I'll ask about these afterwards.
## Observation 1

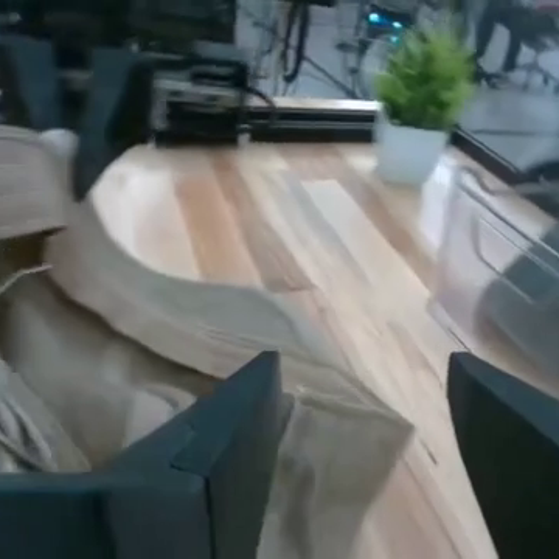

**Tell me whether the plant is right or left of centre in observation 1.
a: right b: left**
a

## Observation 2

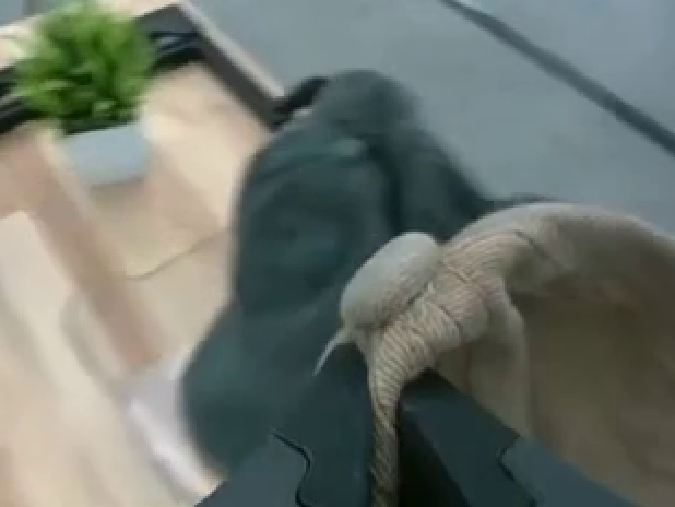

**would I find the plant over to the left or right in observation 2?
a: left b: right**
a

